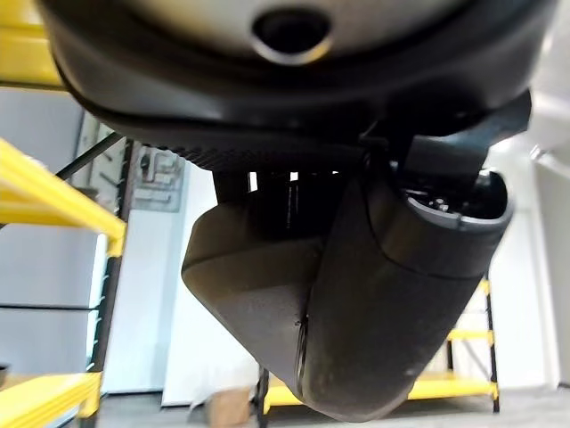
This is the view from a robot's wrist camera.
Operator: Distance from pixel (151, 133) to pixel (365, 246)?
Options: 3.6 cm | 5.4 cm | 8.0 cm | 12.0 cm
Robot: 5.4 cm
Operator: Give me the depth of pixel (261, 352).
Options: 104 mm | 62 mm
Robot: 104 mm
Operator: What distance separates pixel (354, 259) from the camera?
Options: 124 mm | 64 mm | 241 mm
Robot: 64 mm
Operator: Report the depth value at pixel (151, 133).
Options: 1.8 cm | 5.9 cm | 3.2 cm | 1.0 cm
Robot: 5.9 cm
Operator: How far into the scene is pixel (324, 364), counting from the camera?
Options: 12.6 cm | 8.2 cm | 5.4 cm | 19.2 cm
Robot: 8.2 cm
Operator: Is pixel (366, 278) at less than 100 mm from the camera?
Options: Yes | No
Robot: Yes
